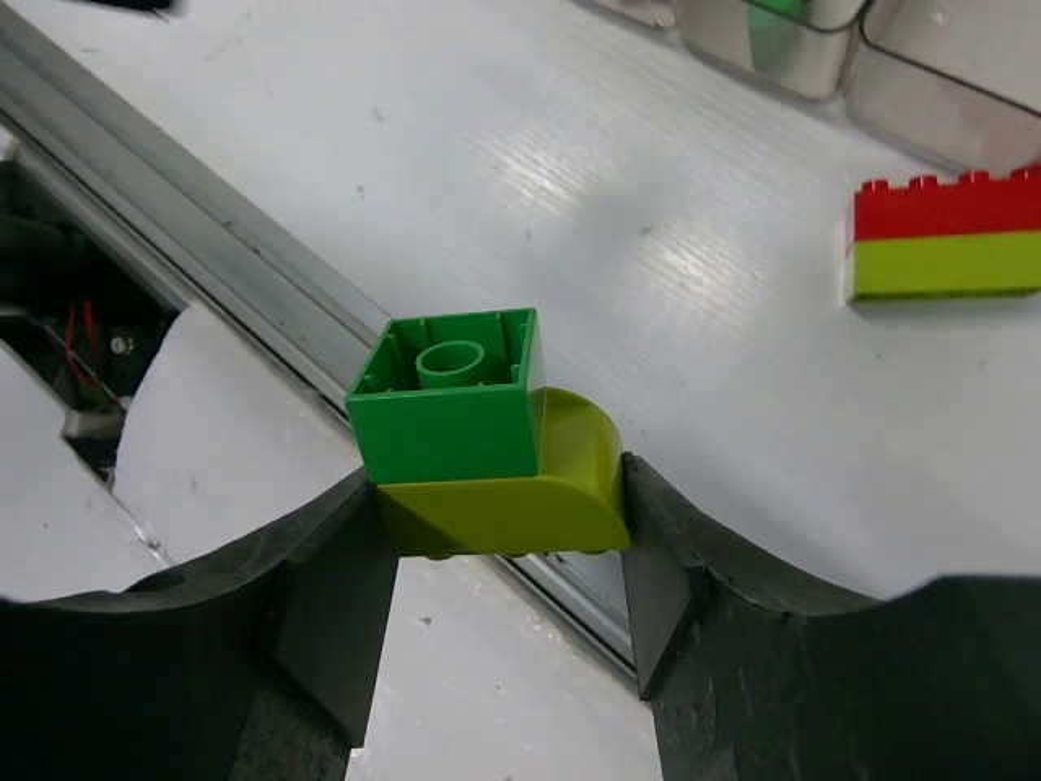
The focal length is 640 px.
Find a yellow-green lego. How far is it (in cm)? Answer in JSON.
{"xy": [984, 264], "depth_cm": 22.0}
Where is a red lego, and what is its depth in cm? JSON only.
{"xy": [978, 204], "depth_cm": 22.1}
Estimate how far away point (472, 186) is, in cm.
32.4
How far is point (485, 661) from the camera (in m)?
0.316
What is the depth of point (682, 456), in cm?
28.7
